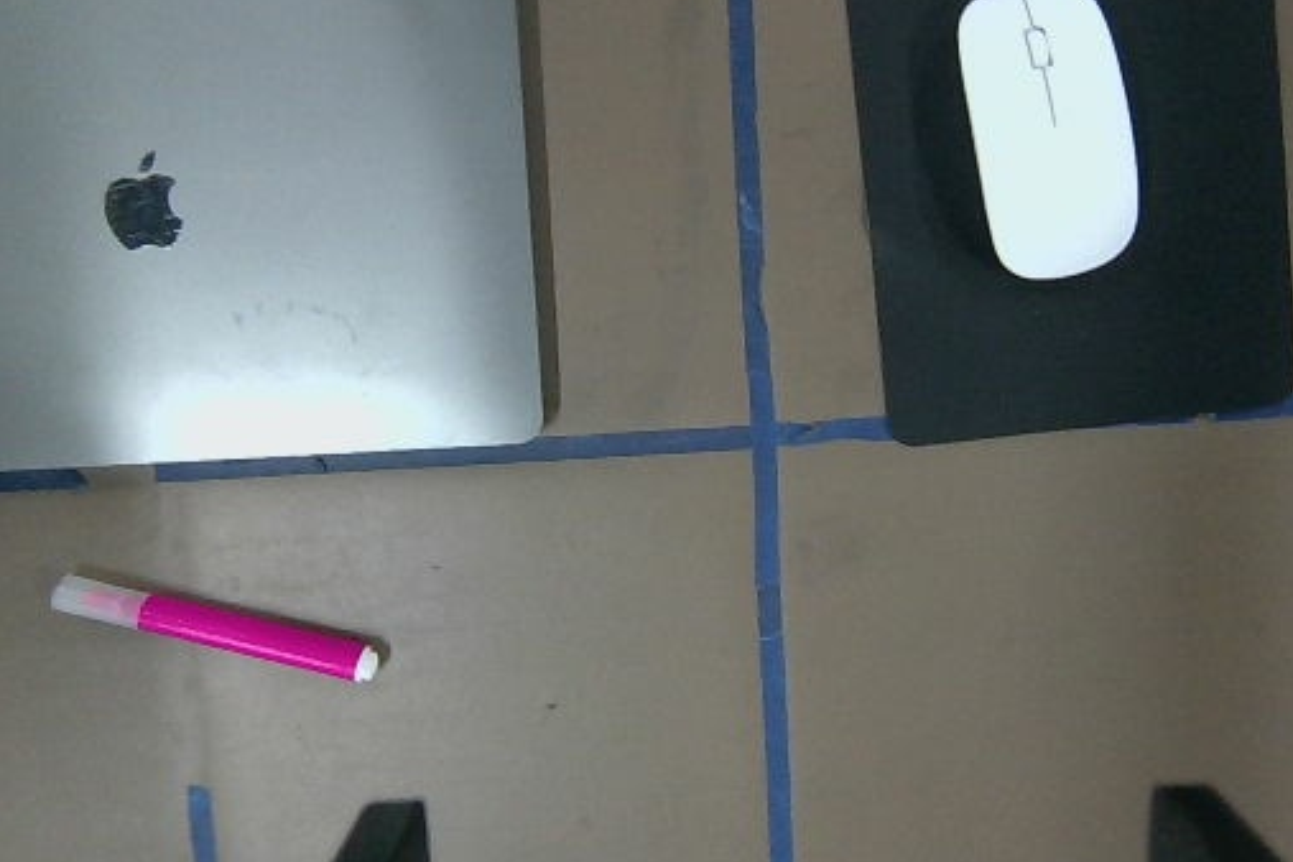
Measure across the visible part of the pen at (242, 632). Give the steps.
Physical size ≈ 13.6 cm
Edges: (56, 588), (376, 665)
Apparent size = sqrt((376 - 56)^2 + (665 - 588)^2) = 329 px
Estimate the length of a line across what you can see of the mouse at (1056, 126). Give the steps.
Physical size ≈ 5.9 cm
Edges: (972, 142), (1127, 113)
Apparent size = sqrt((1127 - 972)^2 + (142 - 113)^2) = 158 px
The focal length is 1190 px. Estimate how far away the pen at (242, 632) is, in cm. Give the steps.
Distance from the camera = focal length * physical size / apparent size = 1190 * 13.6 / 329 = 49.2 cm
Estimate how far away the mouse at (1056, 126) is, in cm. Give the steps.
Distance from the camera = focal length * physical size / apparent size = 1190 * 5.9 / 158 = 44.4 cm
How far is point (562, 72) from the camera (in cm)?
46.5
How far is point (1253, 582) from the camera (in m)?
0.488
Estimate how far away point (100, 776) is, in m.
0.505
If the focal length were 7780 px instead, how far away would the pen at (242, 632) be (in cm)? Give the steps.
Distance from the camera = focal length * physical size / apparent size = 7780 * 13.6 / 329 = 321.6 cm
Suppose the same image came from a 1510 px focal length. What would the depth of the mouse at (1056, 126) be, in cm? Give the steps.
Distance from the camera = focal length * physical size / apparent size = 1510 * 5.9 / 158 = 56.4 cm
